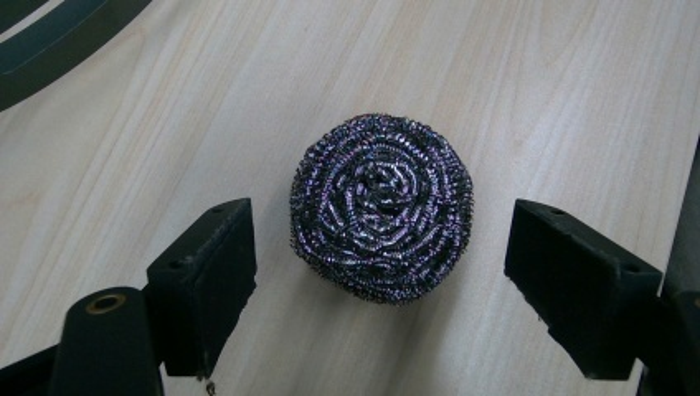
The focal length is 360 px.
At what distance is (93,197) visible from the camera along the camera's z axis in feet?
0.465

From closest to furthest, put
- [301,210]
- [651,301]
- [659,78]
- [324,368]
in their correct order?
[651,301]
[301,210]
[324,368]
[659,78]

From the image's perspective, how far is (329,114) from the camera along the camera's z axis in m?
0.149

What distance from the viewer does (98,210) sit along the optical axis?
14.1cm

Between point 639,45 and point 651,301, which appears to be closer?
point 651,301

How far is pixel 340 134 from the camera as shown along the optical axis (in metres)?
0.111

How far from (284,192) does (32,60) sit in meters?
0.110

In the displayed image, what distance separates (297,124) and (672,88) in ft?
0.524

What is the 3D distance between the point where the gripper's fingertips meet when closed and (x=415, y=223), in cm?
1.5

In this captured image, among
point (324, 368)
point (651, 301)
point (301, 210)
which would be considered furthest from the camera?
point (324, 368)

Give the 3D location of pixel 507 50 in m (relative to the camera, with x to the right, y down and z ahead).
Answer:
(0.068, -0.064, 0.155)

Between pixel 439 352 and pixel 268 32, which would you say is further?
pixel 268 32

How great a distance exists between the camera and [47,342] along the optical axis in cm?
13.2

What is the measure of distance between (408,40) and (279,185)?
0.275 ft

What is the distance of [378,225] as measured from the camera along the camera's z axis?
0.101m

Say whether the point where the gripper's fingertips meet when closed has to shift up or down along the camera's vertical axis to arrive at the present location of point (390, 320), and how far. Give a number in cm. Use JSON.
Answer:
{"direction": "down", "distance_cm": 3.8}

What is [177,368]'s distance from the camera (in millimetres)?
70

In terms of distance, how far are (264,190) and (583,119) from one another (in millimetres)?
135

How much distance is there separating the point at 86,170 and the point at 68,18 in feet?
0.205

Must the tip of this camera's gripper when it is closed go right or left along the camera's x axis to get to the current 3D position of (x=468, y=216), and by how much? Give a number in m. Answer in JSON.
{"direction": "right", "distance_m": 0.026}

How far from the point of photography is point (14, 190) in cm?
14.2

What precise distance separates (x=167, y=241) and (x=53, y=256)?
44 millimetres

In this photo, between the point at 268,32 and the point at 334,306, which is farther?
the point at 268,32

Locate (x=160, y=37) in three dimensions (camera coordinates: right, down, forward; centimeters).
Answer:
(-8.2, -7.0, 15.5)

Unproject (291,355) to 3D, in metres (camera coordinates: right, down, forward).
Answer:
(-0.022, 0.058, 0.132)

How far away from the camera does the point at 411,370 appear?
131mm

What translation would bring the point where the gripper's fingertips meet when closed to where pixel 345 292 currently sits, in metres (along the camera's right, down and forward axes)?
(-0.011, 0.028, 0.022)
